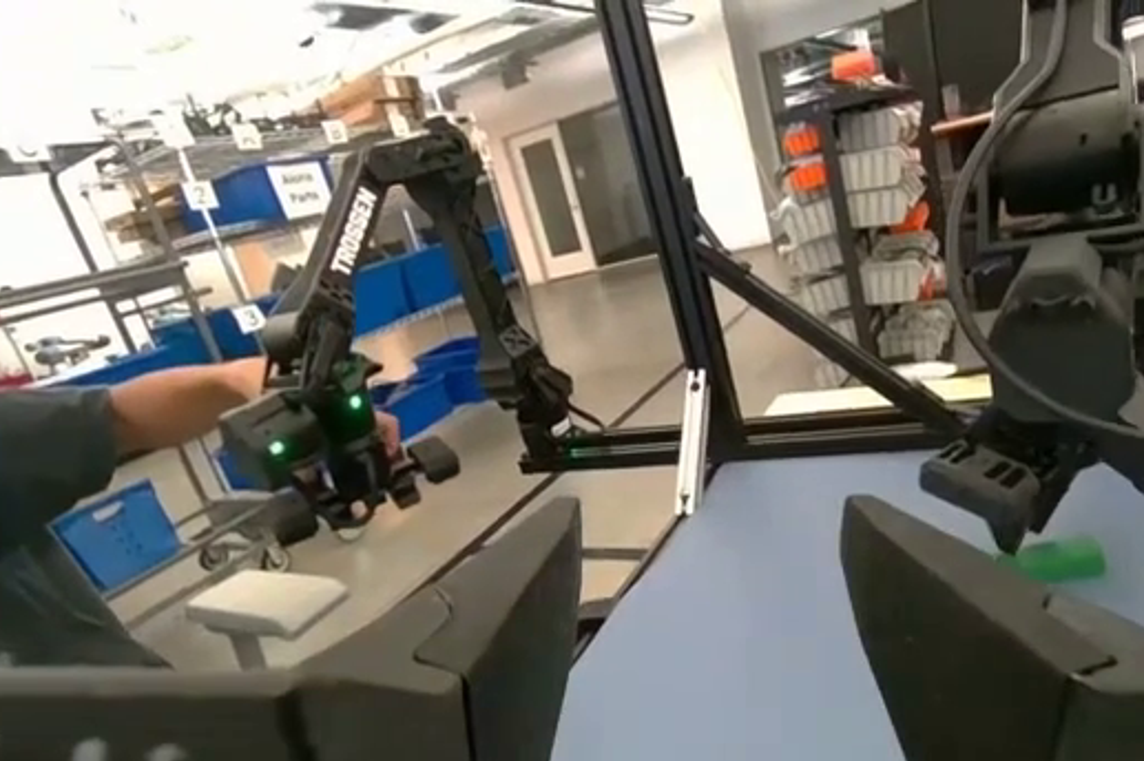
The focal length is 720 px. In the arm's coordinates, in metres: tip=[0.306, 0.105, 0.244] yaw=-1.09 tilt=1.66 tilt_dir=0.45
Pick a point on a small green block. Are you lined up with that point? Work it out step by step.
Small green block: pixel (1069, 560)
Spot straight below the gripper: below the image
Gap right in the image ≈ 0.202 m
Gap up in the image ≈ 0.296 m
Image right, in the arm's axes = (cos(yaw), sin(yaw)) = (cos(-1.09), sin(-1.09)) = (0.462, -0.887)
Image up, in the arm's axes = (-sin(yaw), cos(yaw)) = (0.887, 0.462)
Move = gap right × image right + gap up × image up = 0.202 × (0.462, -0.887) + 0.296 × (0.887, 0.462) = (0.356, -0.042) m
Target = tip + move = (0.306, 0.105) + (0.356, -0.042) = (0.662, 0.063) m
Distance to move = √(0.356² + (-0.042)²) = 0.358 m
Lined up (within 0.02 m)? 0.358 ≥ 0.02, so no
